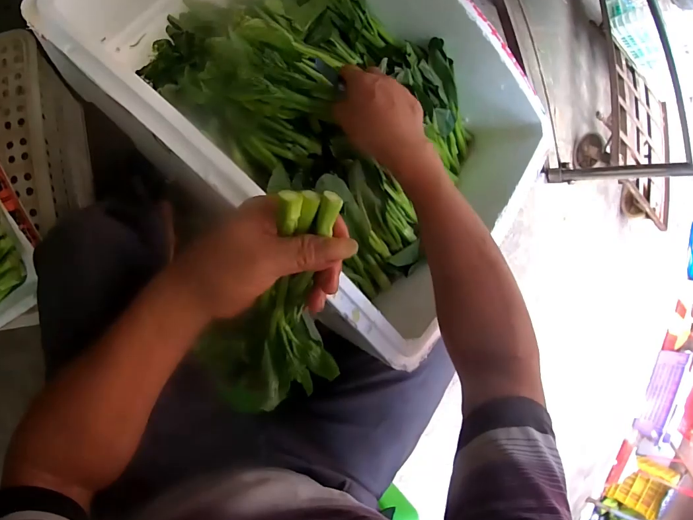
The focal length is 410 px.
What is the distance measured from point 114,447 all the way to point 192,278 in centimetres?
17.5

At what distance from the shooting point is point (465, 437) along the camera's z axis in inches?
12.82

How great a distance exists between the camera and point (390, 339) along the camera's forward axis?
17.09 inches

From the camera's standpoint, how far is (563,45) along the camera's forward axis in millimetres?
1330

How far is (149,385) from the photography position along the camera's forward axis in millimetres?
296

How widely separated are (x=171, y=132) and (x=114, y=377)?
0.211 meters

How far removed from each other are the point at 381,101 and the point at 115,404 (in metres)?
0.368

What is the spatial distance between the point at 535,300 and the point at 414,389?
116.8cm

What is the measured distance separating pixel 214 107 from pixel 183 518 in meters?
0.430

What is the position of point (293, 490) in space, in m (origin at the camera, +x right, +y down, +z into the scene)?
(-0.037, 0.224, 0.350)

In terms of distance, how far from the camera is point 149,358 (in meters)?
0.280

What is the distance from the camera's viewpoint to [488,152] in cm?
66.7

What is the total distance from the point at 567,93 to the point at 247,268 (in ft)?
5.323

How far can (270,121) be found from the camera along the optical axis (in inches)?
19.45

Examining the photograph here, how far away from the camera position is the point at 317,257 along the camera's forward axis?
11.00 inches

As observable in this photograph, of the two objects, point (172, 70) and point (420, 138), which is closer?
point (420, 138)

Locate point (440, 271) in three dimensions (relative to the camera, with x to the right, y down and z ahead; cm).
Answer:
(9.3, 1.1, 39.0)

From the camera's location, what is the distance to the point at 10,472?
8.78 inches

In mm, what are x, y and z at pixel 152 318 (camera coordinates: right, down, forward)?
(-139, 45, 269)
